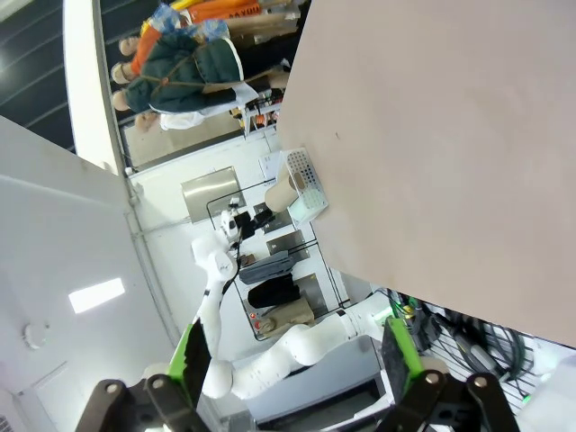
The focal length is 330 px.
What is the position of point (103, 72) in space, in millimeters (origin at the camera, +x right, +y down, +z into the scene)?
(-2636, -2187, 3735)

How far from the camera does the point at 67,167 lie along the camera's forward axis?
2466 millimetres

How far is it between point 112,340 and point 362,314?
2395 millimetres

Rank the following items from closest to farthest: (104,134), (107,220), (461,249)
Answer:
(461,249) < (107,220) < (104,134)

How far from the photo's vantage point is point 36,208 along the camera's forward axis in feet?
6.139

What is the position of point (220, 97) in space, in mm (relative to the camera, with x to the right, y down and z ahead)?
(-468, -882, 2079)

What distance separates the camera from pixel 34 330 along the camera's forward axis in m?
1.454

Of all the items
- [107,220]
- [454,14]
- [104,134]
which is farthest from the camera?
[104,134]

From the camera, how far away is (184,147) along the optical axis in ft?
13.934

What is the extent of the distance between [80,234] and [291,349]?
240.7cm

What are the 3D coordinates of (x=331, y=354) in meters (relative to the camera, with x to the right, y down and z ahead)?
(0.544, 1.645, 4.014)

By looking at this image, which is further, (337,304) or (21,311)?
(337,304)

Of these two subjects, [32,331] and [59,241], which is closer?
[32,331]

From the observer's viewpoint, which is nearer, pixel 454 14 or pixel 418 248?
pixel 454 14

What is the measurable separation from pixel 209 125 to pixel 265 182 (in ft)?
3.698

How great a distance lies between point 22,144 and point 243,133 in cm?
295.2

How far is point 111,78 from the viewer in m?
3.849

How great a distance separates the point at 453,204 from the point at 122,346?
9.965ft

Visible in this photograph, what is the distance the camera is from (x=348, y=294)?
433.8 centimetres

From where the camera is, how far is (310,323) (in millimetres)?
4008

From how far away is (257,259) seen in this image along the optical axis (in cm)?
419.6

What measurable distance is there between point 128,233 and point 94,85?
2115 mm

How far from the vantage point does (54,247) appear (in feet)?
6.597
